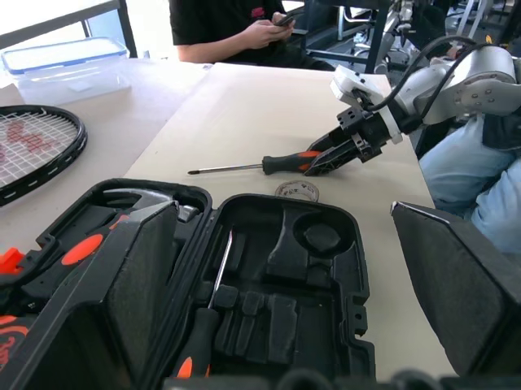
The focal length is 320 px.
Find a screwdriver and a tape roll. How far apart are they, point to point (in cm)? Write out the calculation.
Screwdriver: at (294, 162), depth ≈ 40.2 cm
Tape roll: at (301, 190), depth ≈ 38.0 cm
Difference in the image plane ≈ 3.5 cm
Depth difference = 40.2 - 38.0 = 2.2 cm
Distance = √(difference in the image plane² + depth difference²) = √(3.5² + 2.2²) = 4.1 cm
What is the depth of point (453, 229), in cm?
7.3
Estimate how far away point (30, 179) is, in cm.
38.6
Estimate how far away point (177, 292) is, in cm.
25.1
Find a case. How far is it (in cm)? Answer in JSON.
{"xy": [111, 329], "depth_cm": 6.1}
